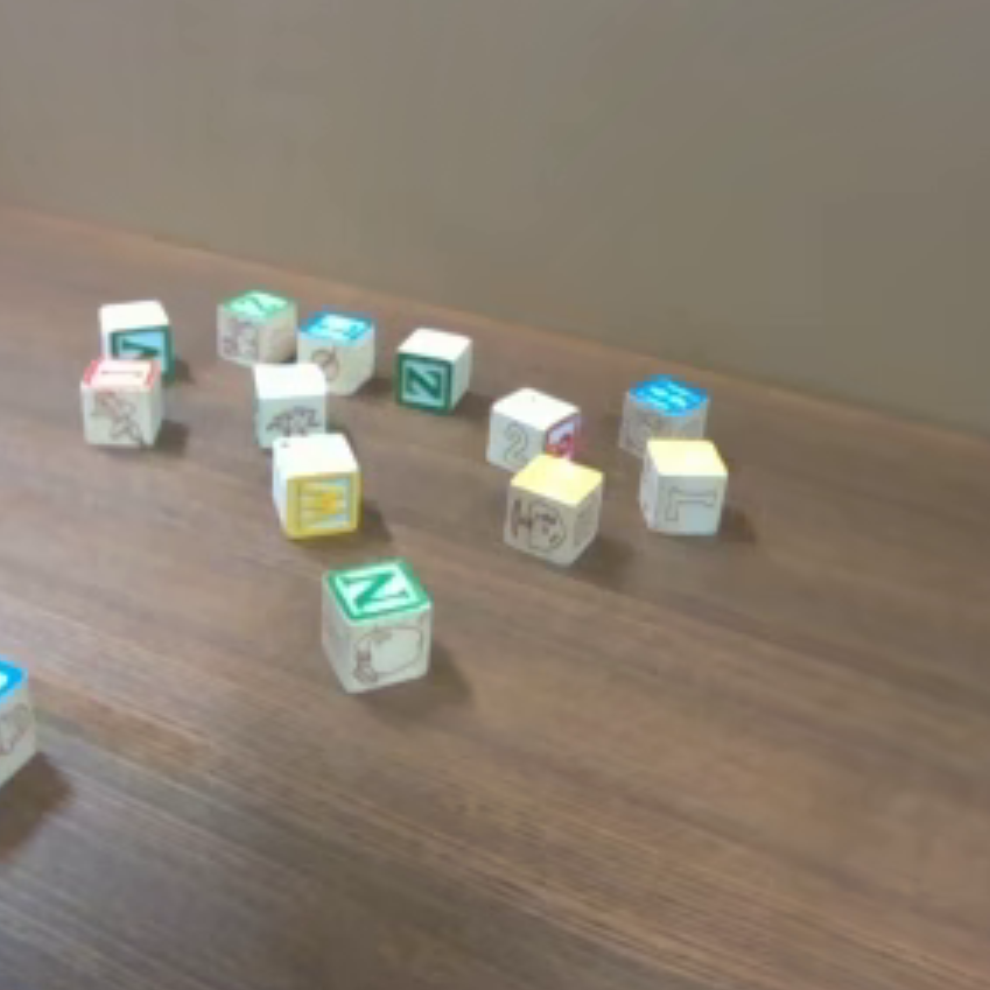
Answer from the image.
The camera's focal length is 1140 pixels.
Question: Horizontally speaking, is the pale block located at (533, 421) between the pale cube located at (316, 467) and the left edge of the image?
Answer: no

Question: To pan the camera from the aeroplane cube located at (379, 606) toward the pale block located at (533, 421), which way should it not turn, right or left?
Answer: left

